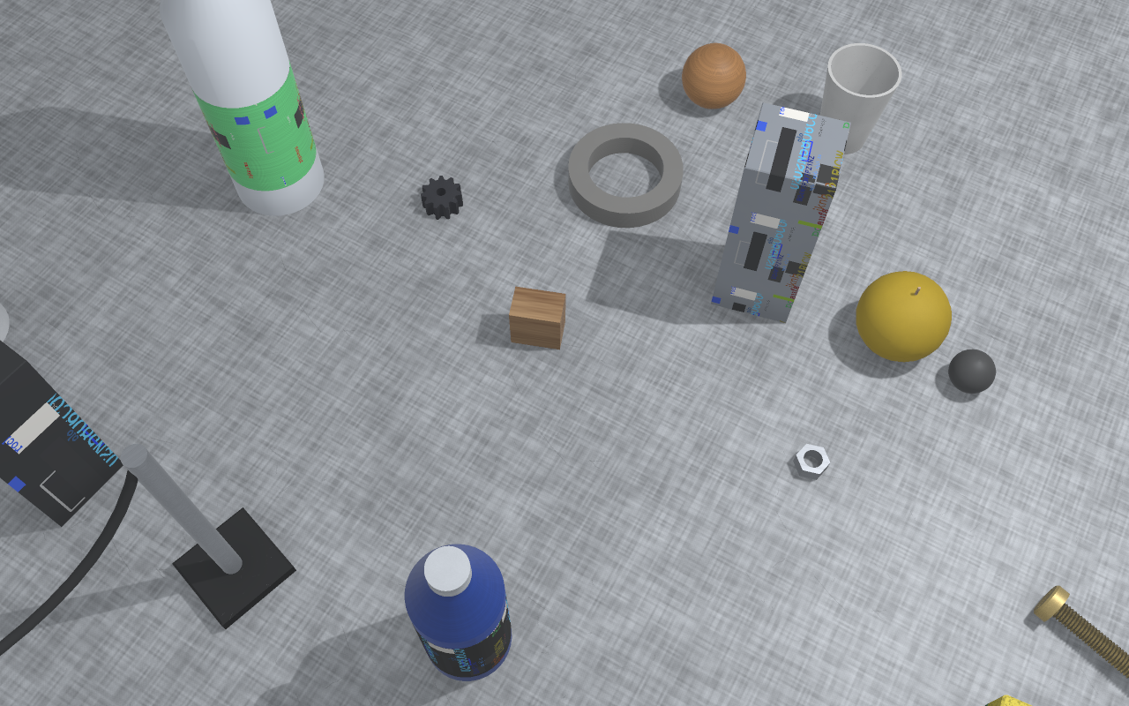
What width must the gripper clear to close on the ball seen at (714, 76) (cm)?
Probably around 6.4 centimetres.
Tell me how wide the box seen at (780, 210) is. In cm, please.
7.1 centimetres or so.
Estimate the distance between the camera and the gear. In cm, please.
Estimated at 101.5 centimetres.
